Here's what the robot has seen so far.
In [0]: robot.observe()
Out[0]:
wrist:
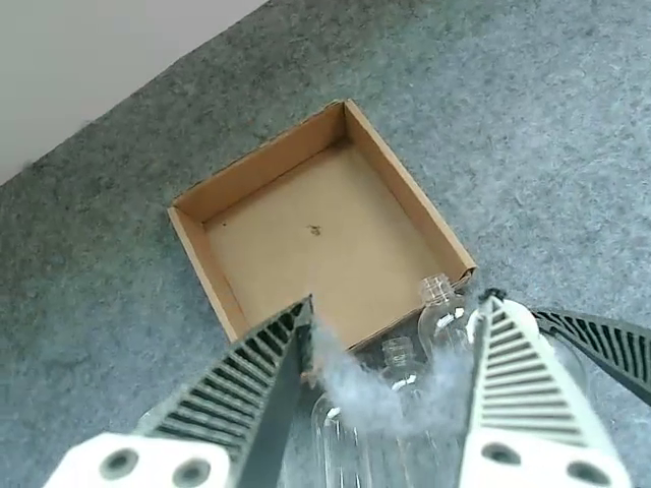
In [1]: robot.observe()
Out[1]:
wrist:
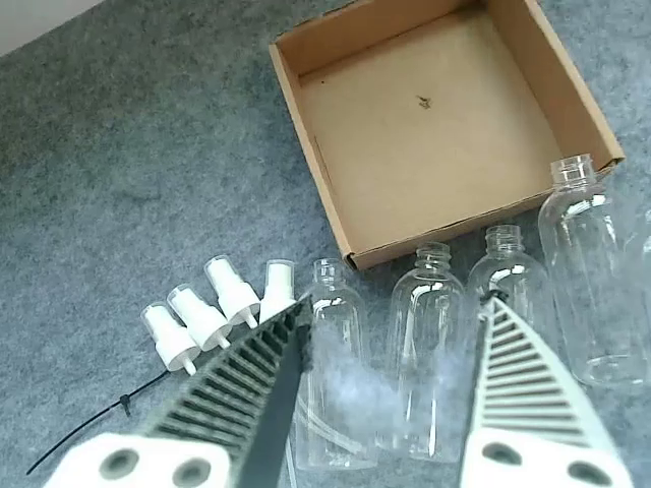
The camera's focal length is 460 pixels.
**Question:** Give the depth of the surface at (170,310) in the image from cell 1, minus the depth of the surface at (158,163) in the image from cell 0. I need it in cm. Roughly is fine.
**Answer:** -9 centimeters

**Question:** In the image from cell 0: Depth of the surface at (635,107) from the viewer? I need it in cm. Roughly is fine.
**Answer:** 33 centimeters

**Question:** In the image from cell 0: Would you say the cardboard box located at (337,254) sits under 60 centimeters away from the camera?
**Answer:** Yes

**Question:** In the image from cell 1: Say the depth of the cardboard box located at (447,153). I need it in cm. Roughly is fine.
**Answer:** 29 centimeters

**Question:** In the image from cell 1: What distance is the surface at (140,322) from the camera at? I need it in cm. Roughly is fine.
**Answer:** 31 centimeters

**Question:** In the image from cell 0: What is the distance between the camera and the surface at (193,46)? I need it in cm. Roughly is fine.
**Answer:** 42 centimeters

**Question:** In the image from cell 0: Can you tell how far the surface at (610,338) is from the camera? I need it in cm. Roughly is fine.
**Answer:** 16 centimeters

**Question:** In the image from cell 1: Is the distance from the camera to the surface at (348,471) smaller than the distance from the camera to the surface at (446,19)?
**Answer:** Yes

